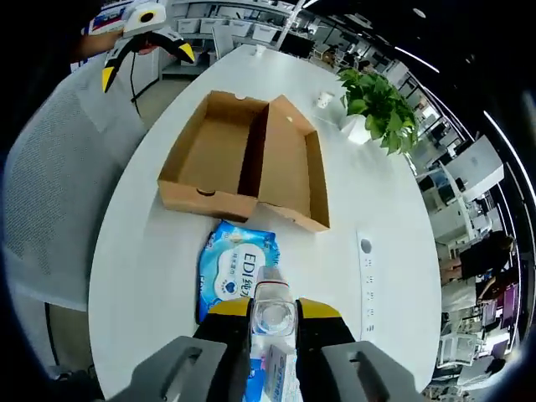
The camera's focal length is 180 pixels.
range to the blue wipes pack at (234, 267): 25.3 centimeters
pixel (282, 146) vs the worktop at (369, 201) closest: pixel (282, 146)
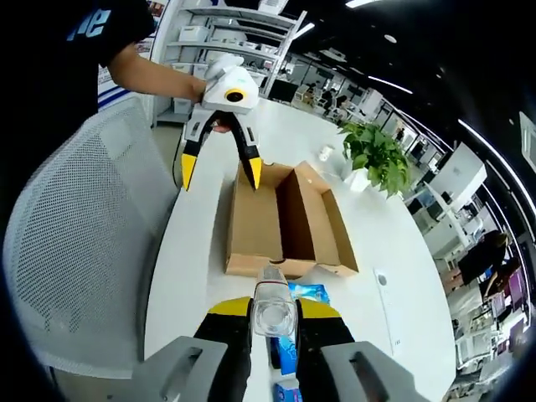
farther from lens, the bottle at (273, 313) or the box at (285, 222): the box
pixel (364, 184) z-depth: 71.1 centimeters
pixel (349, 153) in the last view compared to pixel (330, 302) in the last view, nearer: pixel (330, 302) in the last view
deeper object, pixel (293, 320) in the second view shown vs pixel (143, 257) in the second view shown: pixel (143, 257) in the second view shown
